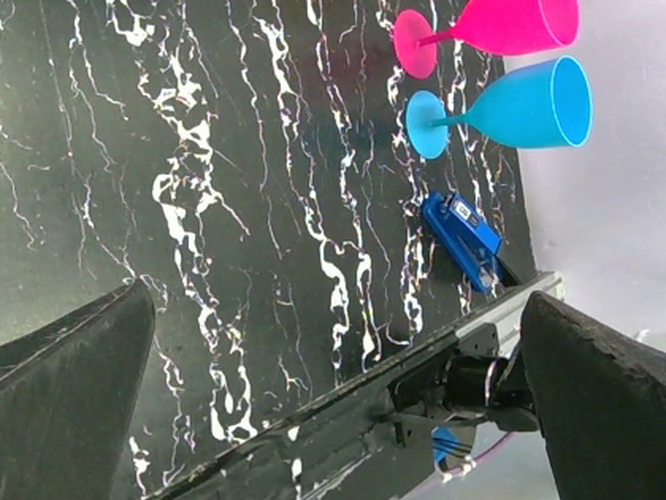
Q: Let me know the depth of the point at [512, 324]. Use centimeters. Leave out the unit.
A: 79.8
Q: Let me know the depth of the point at [270, 35]. Use centimeters. Leave out the unit.
A: 51.7
Q: Let me know the depth of the point at [441, 103]. Use centimeters. Leave out the unit.
A: 69.1
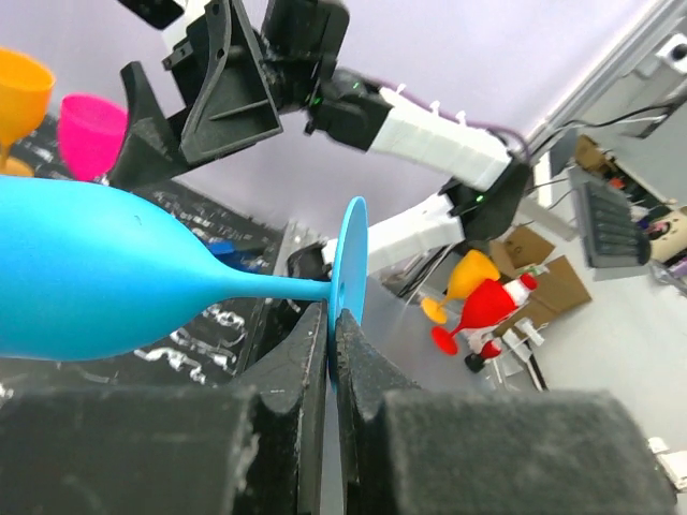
Q: Let me know the depth of the point at [593, 188]. Use centimeters. Leave out the unit.
A: 71.7
Q: Let me know the depth of the point at [417, 192]. Use centimeters. Leave out the unit.
A: 85.5
Q: Let me know the depth of the point at [64, 364]. Use centimeters. Leave out the unit.
A: 47.8
